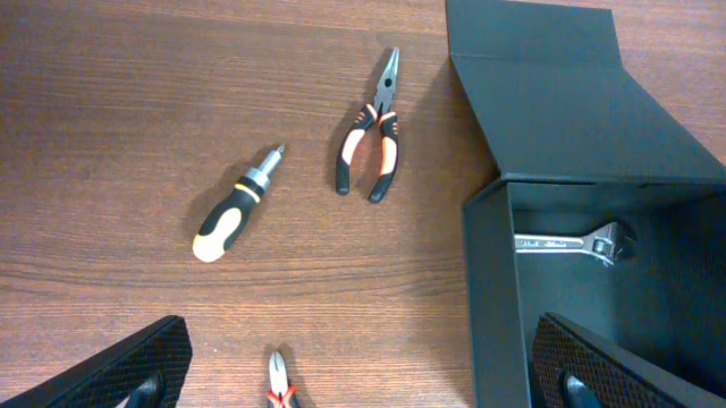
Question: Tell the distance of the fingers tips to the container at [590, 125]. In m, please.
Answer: 0.329 m.

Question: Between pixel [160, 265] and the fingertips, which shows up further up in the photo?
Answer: Pixel [160, 265].

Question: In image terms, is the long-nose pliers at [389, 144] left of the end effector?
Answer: No.

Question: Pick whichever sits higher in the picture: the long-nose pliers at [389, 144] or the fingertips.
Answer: The long-nose pliers at [389, 144].

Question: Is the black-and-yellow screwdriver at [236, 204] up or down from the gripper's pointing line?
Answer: Down.

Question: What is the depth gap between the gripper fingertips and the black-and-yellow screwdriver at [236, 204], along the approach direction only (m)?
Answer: 0.197 m.

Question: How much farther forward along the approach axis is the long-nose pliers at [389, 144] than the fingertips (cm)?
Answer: 25.6 cm.

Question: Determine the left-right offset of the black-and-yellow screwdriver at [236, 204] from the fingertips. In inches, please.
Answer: 4.0 in to the left.

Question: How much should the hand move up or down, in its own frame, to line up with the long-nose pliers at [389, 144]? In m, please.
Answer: 0.027 m down.

